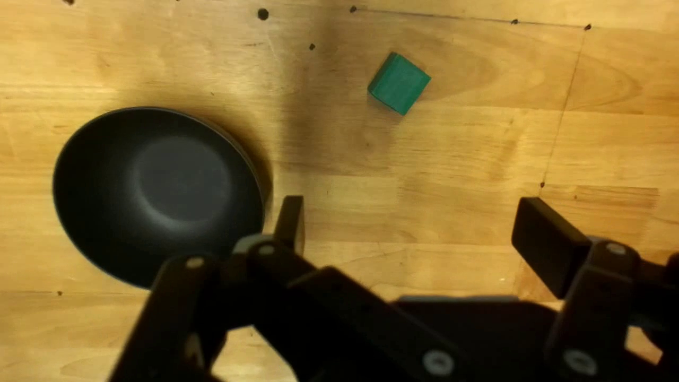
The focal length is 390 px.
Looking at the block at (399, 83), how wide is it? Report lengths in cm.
roughly 4.2 cm
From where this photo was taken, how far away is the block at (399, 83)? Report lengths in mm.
The camera is 341 mm from the block at (399, 83).
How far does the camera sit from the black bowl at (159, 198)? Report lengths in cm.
39.3 cm from the camera.
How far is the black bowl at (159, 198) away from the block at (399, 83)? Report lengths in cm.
It comes to 26.1 cm.
